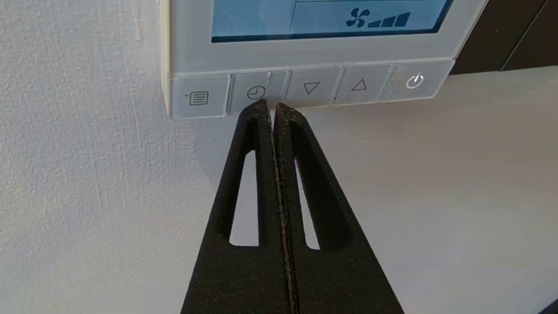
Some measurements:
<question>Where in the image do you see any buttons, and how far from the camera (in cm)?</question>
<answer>[309, 89], 11.9cm</answer>
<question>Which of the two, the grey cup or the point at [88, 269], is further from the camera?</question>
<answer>I'd need a view that shows the grey cup, and this one doesn't.</answer>
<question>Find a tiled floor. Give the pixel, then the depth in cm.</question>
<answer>There isn't a tiled floor in this view.</answer>
